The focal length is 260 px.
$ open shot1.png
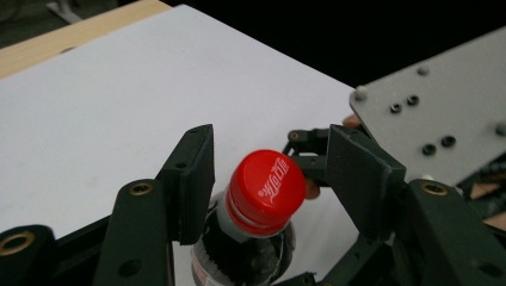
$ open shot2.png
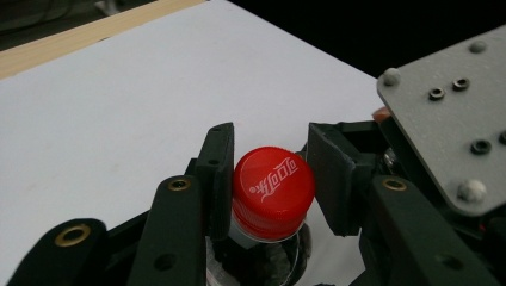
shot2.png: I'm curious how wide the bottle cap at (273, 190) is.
About 2.8 cm

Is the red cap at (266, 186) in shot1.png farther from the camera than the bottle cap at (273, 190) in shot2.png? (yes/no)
Yes

